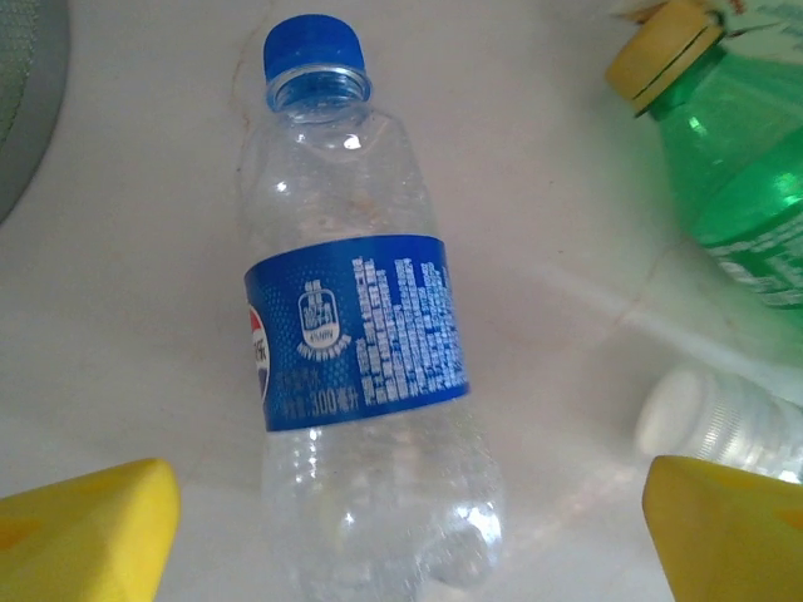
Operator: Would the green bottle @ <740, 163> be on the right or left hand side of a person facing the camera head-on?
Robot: left
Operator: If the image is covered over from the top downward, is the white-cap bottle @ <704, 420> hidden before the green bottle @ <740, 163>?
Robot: no
